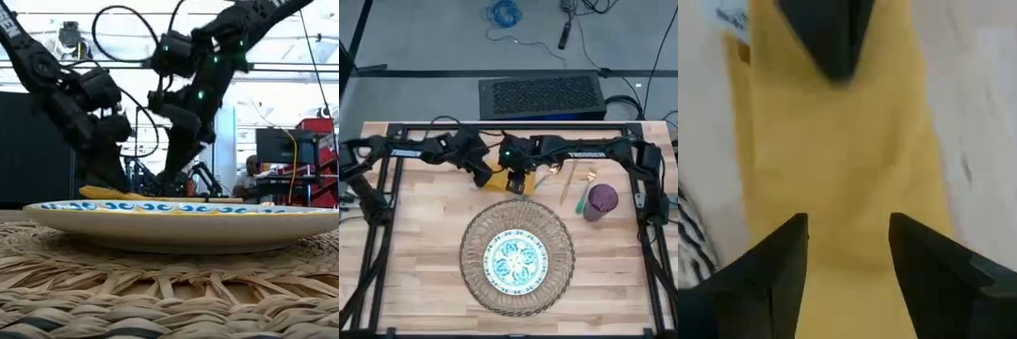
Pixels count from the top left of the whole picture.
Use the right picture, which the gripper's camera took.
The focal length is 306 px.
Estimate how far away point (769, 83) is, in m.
0.189
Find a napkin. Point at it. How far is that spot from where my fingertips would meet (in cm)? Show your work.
Where the fingertips would meet: pixel (849, 223), depth ≈ 10.9 cm
Napkin: pixel (836, 161), depth ≈ 18.7 cm
Ahead = object depth - fingertip depth = 18.7 - 10.9 = 7.8 cm
Right of the fingertips ≈ 0.0 cm
Down from the fingertips ≈ -2.5 cm
Distance = sqrt(ahead^2 + right^2 + down^2) = sqrt(7.8^2 + 0.0^2 + (-2.5)^2) = 8.2 cm
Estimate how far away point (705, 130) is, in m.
0.186
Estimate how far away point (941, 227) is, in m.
0.187
